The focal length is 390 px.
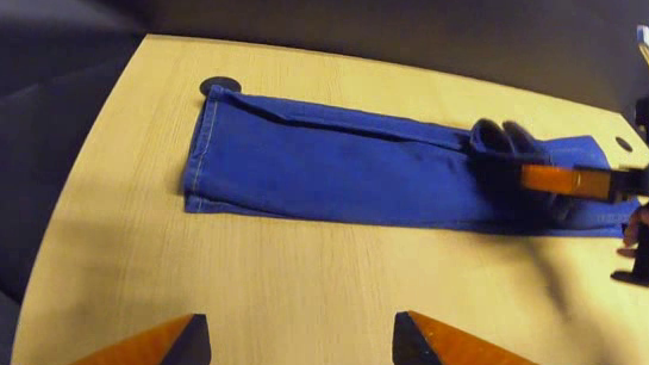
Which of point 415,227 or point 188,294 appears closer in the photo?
point 188,294

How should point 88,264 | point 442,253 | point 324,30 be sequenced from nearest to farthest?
point 88,264 → point 442,253 → point 324,30

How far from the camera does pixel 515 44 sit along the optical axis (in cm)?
54.6

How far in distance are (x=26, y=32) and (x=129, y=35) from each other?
15.7 centimetres

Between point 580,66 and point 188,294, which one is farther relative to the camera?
point 580,66

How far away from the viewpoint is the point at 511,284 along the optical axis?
0.351 meters

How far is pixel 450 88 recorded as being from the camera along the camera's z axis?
0.586 metres

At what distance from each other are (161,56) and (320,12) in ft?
0.760

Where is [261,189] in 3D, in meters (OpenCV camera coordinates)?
(-0.060, 0.007, 0.357)

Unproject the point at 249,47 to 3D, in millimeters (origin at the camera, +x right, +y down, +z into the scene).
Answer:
(-110, -226, 523)

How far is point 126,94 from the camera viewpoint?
0.400m

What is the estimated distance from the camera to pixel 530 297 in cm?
34.4

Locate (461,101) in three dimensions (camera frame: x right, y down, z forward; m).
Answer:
(0.220, -0.141, 0.566)

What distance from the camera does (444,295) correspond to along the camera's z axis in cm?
32.7

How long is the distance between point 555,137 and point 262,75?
502 mm

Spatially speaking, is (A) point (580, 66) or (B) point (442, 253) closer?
(B) point (442, 253)

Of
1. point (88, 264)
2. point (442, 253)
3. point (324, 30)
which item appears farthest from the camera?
point (324, 30)

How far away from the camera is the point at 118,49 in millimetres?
462

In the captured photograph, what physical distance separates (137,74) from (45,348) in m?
0.378

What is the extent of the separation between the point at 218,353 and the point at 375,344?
0.398ft

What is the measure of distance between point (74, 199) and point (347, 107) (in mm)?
342

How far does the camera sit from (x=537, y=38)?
529mm

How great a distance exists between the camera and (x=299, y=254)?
0.321 metres
